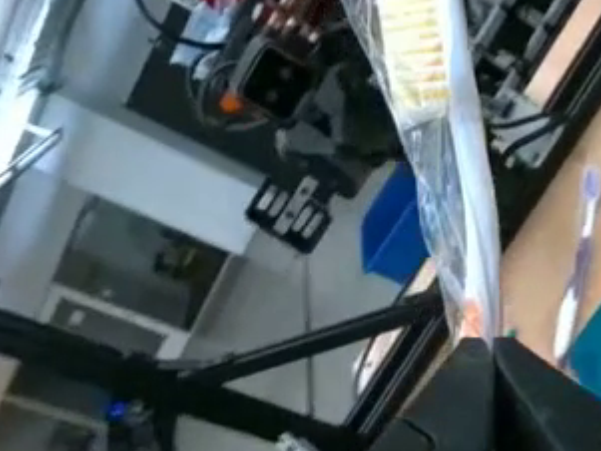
<question>Quick one: depth of the point at [226, 164] (metres)?</question>
<answer>5.21 m.</answer>
<question>Out of the point at [164, 194] and the point at [360, 122], which is closer in?</question>
<answer>The point at [360, 122].</answer>
<question>So which is further, the point at [316, 114] or the point at [148, 90]?</question>
<answer>The point at [148, 90].</answer>
